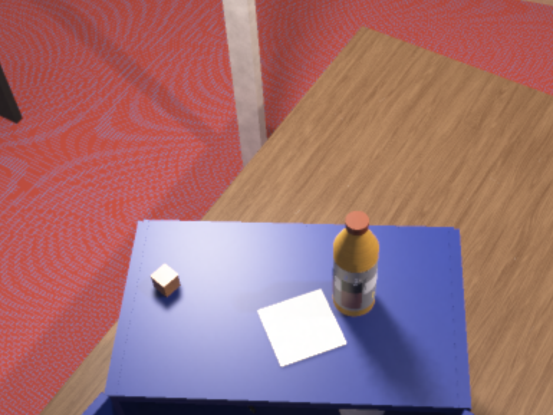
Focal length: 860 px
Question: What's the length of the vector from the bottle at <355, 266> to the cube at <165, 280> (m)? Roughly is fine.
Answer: 0.3 m

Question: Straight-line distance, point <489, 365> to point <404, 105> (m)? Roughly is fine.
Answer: 0.7 m

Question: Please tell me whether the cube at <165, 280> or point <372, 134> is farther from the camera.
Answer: point <372, 134>

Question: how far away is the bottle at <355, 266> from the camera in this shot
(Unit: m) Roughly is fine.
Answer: 1.1 m

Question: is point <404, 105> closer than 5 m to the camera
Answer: yes

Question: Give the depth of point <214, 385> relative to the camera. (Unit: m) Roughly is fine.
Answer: 1.1 m

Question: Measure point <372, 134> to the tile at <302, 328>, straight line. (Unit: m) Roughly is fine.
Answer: 0.9 m

